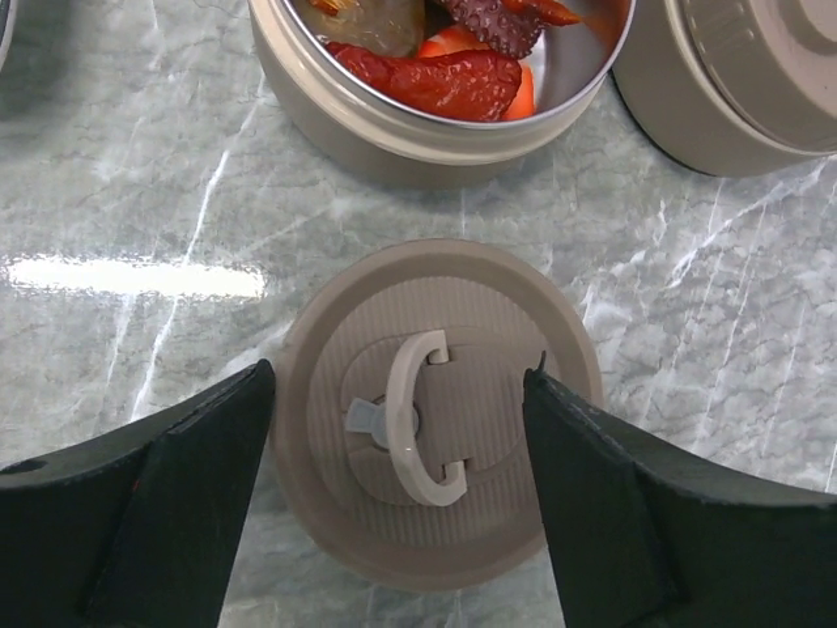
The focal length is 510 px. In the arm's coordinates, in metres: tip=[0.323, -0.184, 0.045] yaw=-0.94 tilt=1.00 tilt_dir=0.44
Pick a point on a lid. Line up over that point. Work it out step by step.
Lid: pixel (399, 441)
Spot straight below the gripper: (396, 378)
Offset right in the picture ≈ 0.000 m
Offset up in the picture ≈ -0.017 m
Picture right, in the arm's axes = (cos(yaw), sin(yaw)) = (cos(-0.94), sin(-0.94)) = (0.590, -0.808)
Picture up, in the arm's axes = (-sin(yaw), cos(yaw)) = (0.808, 0.590)
Move = offset right × picture right + offset up × picture up = 0.000 × (0.590, -0.808) + (-0.017) × (0.808, 0.590) = (-0.014, -0.010) m
Target = tip + move = (0.323, -0.184) + (-0.014, -0.010) = (0.309, -0.194) m
Length of the move = √((-0.014)² + (-0.010)²) = 0.017 m
Lined up before moving (within 0.02 m)? 0.017 < 0.02, so yes
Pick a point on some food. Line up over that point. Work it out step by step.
Food: pixel (472, 85)
Spot straight below the gripper: (396, 378)
Offset right in the picture ≈ 0.020 m
Offset up in the picture ≈ 0.088 m
Picture right, in the arm's axes = (cos(yaw), sin(yaw)) = (cos(-0.94), sin(-0.94)) = (0.590, -0.808)
Picture up, in the arm's axes = (-sin(yaw), cos(yaw)) = (0.808, 0.590)
Move = offset right × picture right + offset up × picture up = 0.020 × (0.590, -0.808) + 0.088 × (0.808, 0.590) = (0.083, 0.036) m
Target = tip + move = (0.323, -0.184) + (0.083, 0.036) = (0.406, -0.148) m
Length of the move = √(0.083² + 0.036²) = 0.090 m
Lined up before moving (within 0.02 m)? 0.090 ≥ 0.02, so no
